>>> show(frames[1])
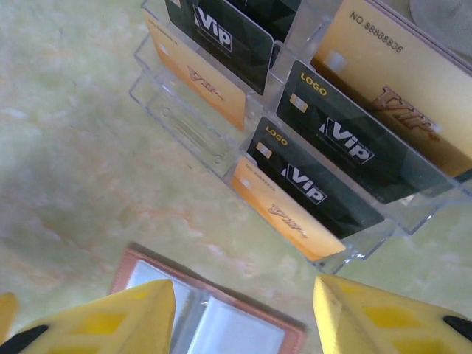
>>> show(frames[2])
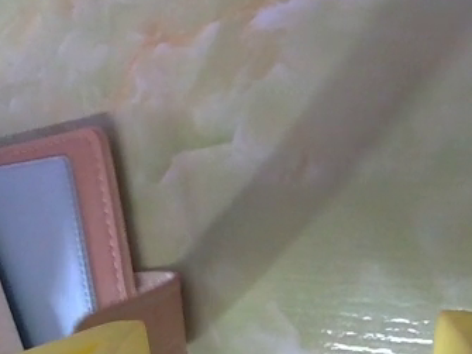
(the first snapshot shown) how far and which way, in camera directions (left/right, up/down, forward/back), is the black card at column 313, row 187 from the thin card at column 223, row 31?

right by 2.1 in, down by 3.4 in, forward by 0.5 in

